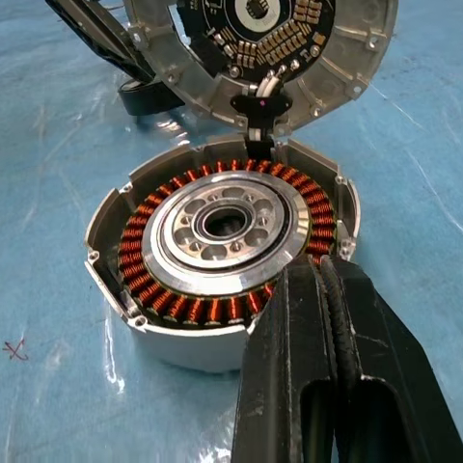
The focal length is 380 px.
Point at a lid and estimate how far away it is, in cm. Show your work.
Location: (313, 52)
Opposite edges: (152, 67), (377, 67)
Apparent size = 377 − 152 = 225 px
Physical size ≈ 8.3 cm
Distance = focal length × physical size / apparent size = 380 × 8.3 / 225 = 14.0 cm
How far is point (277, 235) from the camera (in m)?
0.127
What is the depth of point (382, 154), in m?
0.198
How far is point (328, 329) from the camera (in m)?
0.068
